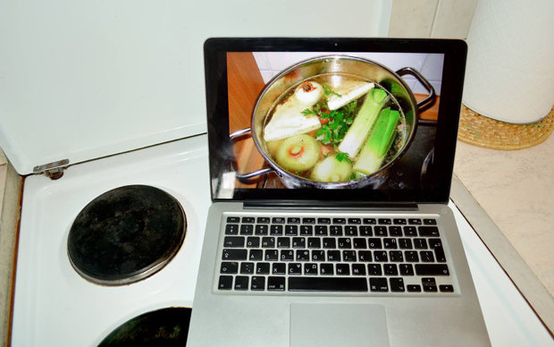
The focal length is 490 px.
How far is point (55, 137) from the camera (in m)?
0.693
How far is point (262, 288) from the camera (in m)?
0.565
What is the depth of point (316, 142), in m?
0.636
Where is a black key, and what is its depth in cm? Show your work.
Location: (328, 283)
Opposite edges: (289, 283), (366, 284)
Apparent size = √((366 − 289)² + (284 − 283)²) = 77 px
True size ≈ 9.0 cm
Depth = focal length × true size / apparent size = 490 × 9.0 / 77 = 57.3 cm
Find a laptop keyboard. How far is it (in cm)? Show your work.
Location: (332, 256)
Opposite edges: (220, 252), (445, 258)
Apparent size = √((445 − 220)² + (258 − 252)²) = 225 px
True size ≈ 26.8 cm
Depth = focal length × true size / apparent size = 490 × 26.8 / 225 = 58.4 cm
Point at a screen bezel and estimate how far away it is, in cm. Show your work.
Location: (338, 46)
Opposite edges: (207, 104), (457, 120)
Apparent size = √((457 − 207)² + (120 − 104)²) = 251 px
True size ≈ 31.2 cm
Depth = focal length × true size / apparent size = 490 × 31.2 / 251 = 60.9 cm
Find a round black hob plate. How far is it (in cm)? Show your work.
Location: (126, 234)
Opposite edges: (71, 261), (181, 208)
Apparent size = √((181 − 71)² + (261 − 208)²) = 122 px
True size ≈ 15.7 cm
Depth = focal length × true size / apparent size = 490 × 15.7 / 122 = 63.1 cm
